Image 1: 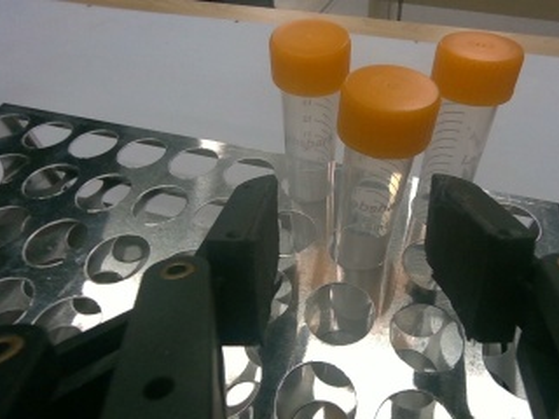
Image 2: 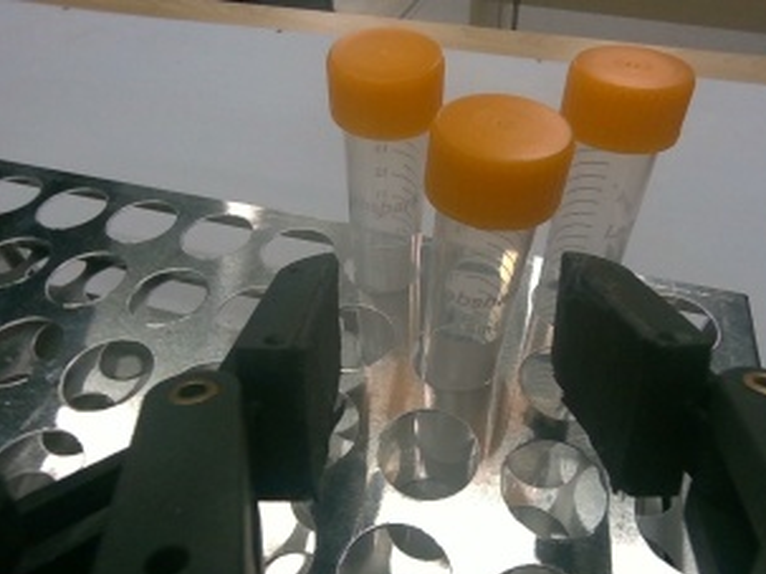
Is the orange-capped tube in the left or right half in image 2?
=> right
